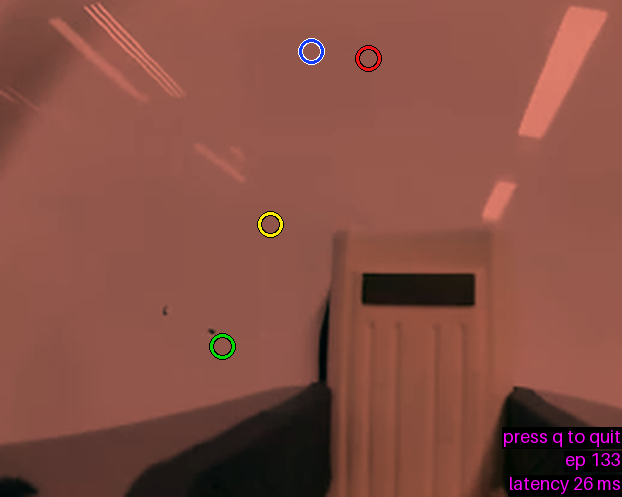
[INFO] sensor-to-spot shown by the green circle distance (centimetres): 15
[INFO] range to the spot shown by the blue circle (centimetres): 17
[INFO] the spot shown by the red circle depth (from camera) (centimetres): 16
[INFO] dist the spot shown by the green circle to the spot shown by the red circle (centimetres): 14
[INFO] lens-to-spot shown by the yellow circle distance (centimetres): 16
